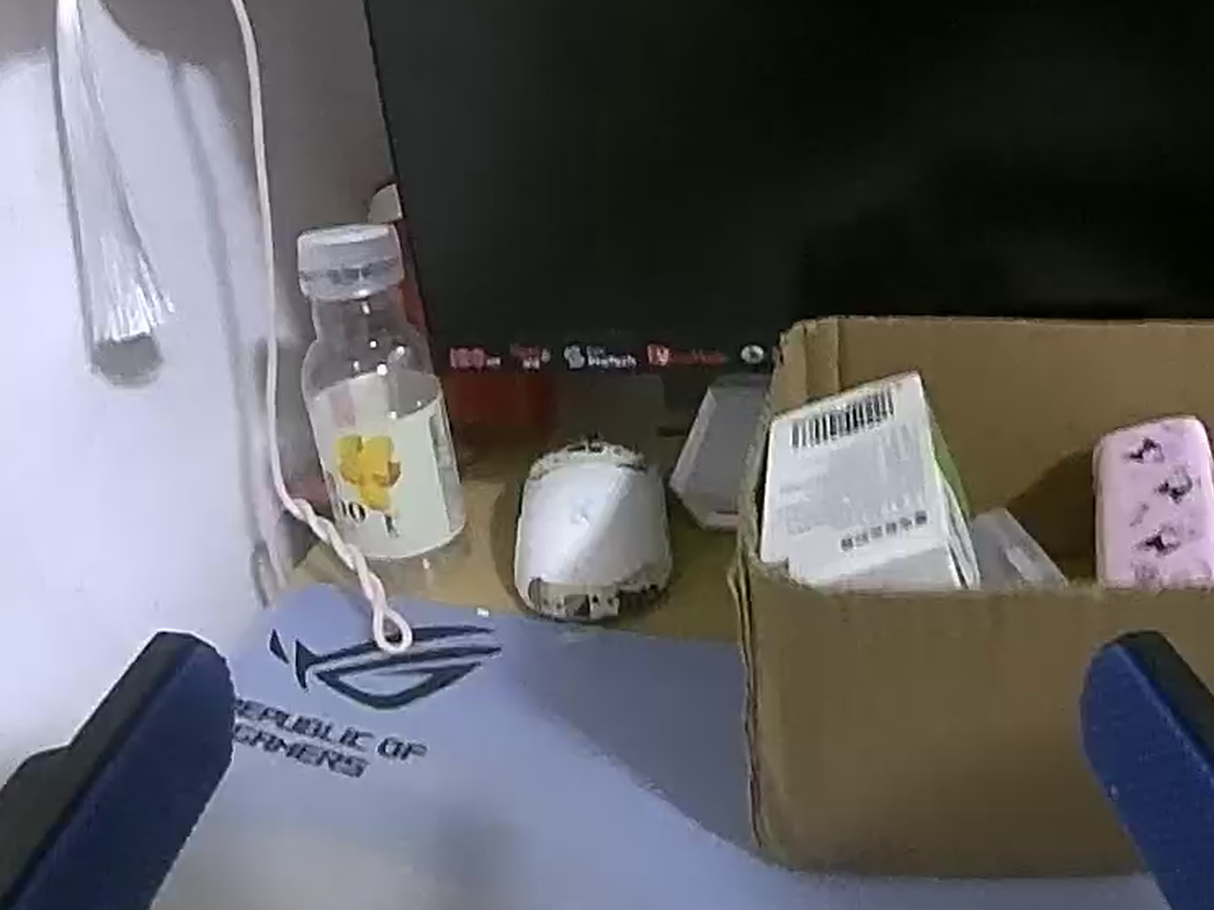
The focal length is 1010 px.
(1) Looking at the picture, is the cardboard box near (x=914, y=737) down or up from the small bottle? Just say which.
Solution: down
(2) To bring the cardboard box near (x=914, y=737) to the small bottle, is the motion to the right or to the left in the image?
Solution: left
(3) Does the small bottle come in wider than 1.4in?
Solution: Yep
(4) Looking at the cardboard box near (x=914, y=737), would the small bottle have to come closer to the camera or go farther from it to end up there?
Solution: closer
